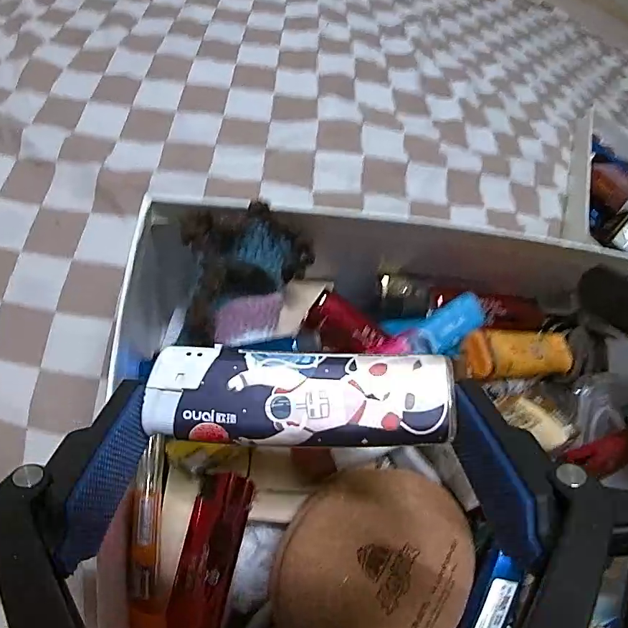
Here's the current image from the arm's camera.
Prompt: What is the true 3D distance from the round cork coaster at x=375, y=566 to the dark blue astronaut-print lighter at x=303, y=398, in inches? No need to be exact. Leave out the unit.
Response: 4

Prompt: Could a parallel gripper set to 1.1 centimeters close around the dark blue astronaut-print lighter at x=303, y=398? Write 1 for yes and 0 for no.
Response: 0

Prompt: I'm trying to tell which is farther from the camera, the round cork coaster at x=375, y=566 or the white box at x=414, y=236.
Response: white box

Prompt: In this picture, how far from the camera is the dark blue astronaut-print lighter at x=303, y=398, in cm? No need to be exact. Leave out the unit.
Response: 10

